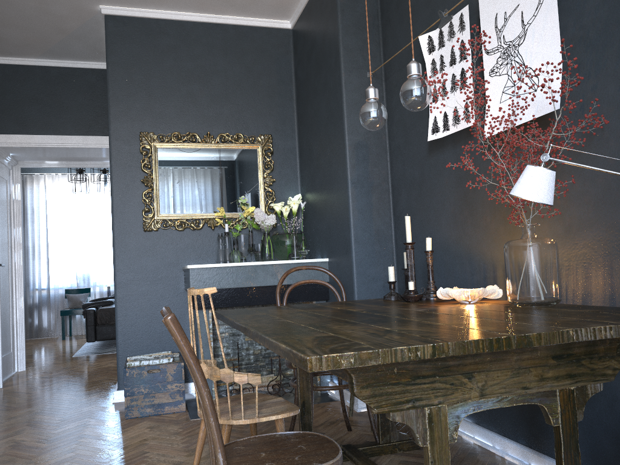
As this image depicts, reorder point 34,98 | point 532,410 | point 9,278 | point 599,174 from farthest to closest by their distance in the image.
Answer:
1. point 9,278
2. point 34,98
3. point 532,410
4. point 599,174

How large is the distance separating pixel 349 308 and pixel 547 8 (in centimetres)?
137

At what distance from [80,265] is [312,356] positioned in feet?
29.7

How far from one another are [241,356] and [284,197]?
52.5 inches

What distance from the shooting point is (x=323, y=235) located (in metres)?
3.97

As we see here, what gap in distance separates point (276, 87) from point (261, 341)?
11.2 ft

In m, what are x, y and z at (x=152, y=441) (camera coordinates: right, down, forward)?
(-0.87, 1.10, 2.95)

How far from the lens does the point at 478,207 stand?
2610mm

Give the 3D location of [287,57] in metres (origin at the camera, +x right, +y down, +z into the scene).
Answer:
(-0.19, -1.56, 4.55)

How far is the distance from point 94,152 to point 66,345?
3.52m

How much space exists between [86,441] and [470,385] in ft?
8.13

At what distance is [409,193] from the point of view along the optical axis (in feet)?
10.8

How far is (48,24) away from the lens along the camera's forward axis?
436cm

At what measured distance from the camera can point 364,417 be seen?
3.20m

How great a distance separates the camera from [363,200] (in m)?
3.46

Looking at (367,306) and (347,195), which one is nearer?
(367,306)

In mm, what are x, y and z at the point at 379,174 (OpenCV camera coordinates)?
(453, -438, 3508)

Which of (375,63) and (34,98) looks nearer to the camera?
(375,63)

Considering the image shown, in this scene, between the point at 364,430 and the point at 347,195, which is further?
the point at 347,195

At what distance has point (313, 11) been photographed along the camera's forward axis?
3.99 meters

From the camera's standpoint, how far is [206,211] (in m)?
4.24

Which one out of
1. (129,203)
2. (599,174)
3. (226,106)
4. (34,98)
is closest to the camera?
(599,174)

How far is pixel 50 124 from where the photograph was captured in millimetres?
5036
